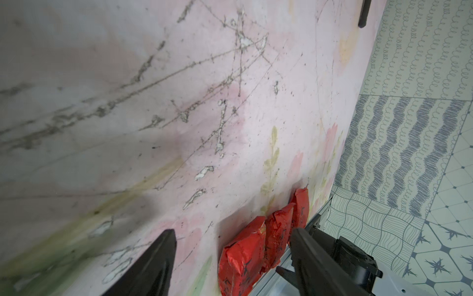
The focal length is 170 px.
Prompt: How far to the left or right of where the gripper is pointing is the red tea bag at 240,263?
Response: That's 0.7cm to the right.

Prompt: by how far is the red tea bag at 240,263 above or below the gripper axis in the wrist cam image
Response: Around 7.6cm down, I think.

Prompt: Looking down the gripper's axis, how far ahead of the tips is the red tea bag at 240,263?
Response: Approx. 3.0cm.

